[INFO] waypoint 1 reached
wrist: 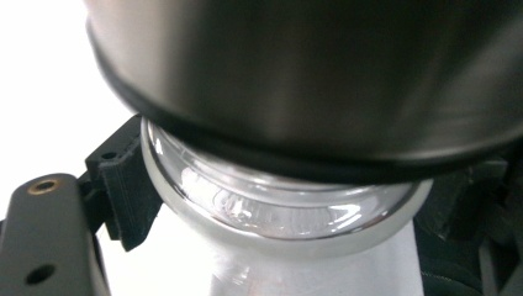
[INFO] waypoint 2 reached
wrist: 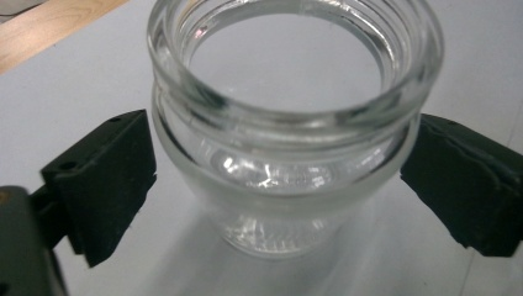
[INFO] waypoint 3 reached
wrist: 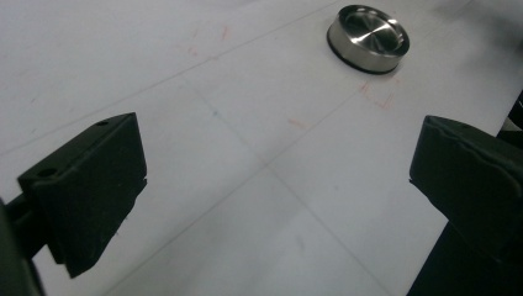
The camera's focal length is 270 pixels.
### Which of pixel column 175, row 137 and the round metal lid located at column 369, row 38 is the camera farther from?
The round metal lid located at column 369, row 38

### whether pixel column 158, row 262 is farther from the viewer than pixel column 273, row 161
No

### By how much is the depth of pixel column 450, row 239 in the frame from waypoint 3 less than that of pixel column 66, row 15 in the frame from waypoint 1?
0.112 meters

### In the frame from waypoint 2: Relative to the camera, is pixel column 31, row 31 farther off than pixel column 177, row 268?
Yes

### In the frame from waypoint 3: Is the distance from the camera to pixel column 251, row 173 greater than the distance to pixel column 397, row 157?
No

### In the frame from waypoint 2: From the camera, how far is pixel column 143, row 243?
~0.130 meters

